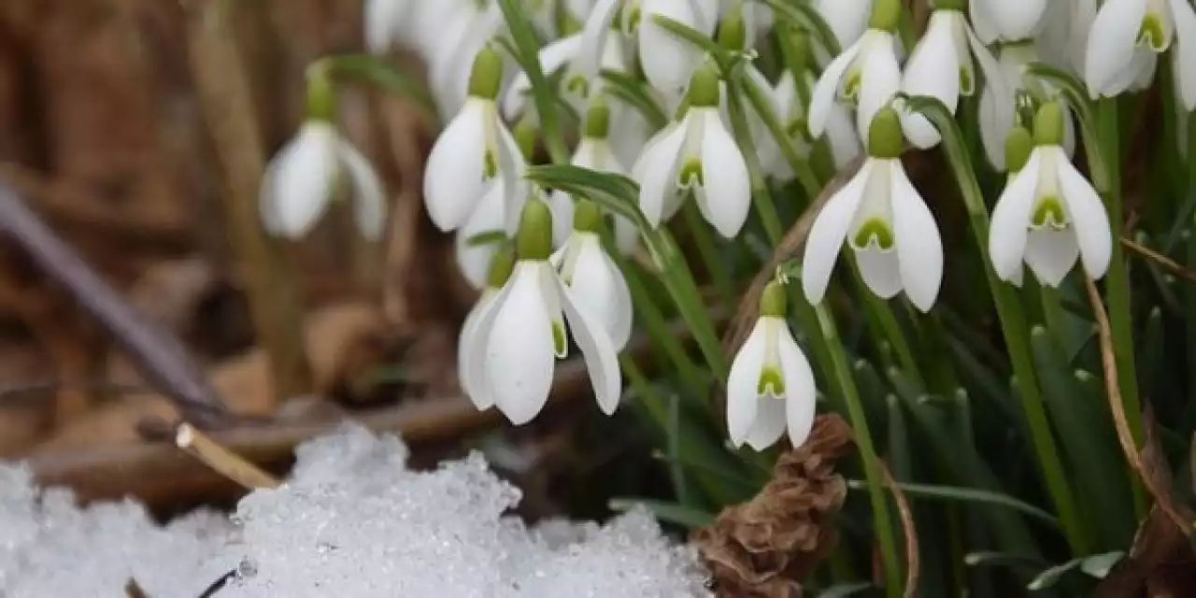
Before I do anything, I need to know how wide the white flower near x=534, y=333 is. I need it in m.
Probably around 0.019 m.
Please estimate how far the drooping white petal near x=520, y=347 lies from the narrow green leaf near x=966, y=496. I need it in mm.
About 70 mm, straight-line.
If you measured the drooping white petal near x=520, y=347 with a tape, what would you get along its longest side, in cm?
Maybe 2.2 cm.
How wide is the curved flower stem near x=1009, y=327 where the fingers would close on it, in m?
The curved flower stem near x=1009, y=327: about 0.004 m.
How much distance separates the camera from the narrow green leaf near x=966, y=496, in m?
0.301 m.
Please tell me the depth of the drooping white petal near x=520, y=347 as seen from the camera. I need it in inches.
About 11.2 in.
